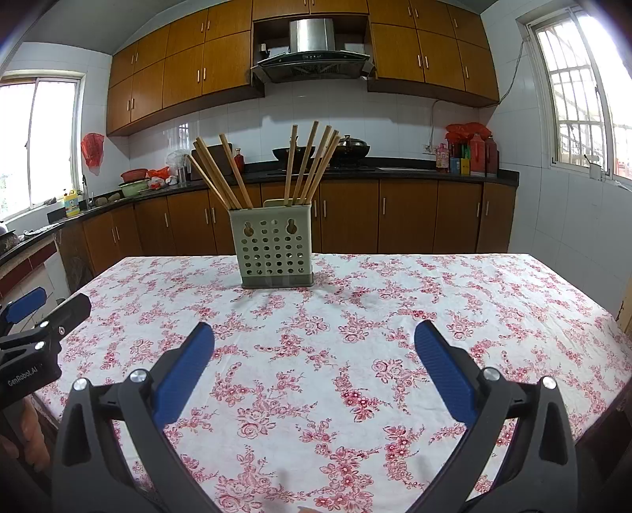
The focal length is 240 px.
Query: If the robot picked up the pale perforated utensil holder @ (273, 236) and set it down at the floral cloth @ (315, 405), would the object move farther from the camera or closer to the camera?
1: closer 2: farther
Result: 1
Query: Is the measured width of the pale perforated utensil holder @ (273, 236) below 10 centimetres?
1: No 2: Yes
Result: 1
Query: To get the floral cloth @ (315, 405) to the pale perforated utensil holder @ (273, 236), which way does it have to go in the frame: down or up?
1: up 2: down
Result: 1
